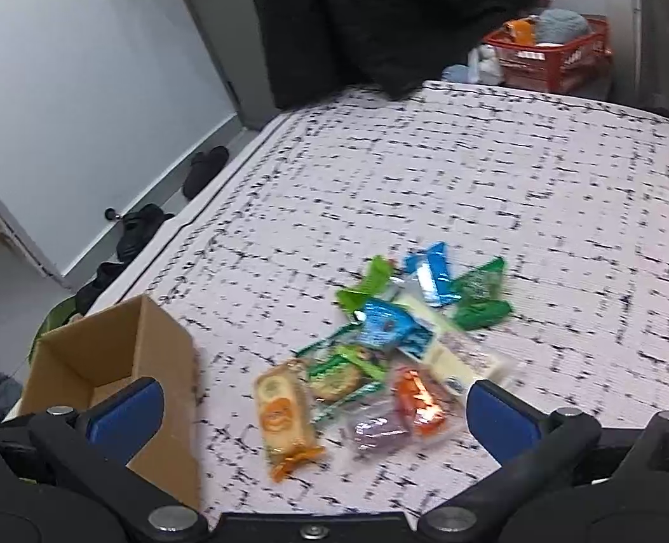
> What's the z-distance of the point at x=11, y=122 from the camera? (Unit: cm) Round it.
111 centimeters, roughly.
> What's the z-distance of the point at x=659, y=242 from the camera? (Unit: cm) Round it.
36 centimeters, roughly.
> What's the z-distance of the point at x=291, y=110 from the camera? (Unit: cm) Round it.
74 centimeters, roughly.
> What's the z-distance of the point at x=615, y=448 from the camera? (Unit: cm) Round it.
8 centimeters, roughly.
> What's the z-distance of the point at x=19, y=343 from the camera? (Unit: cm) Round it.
133 centimeters, roughly.
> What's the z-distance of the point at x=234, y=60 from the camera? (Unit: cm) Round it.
157 centimeters, roughly.
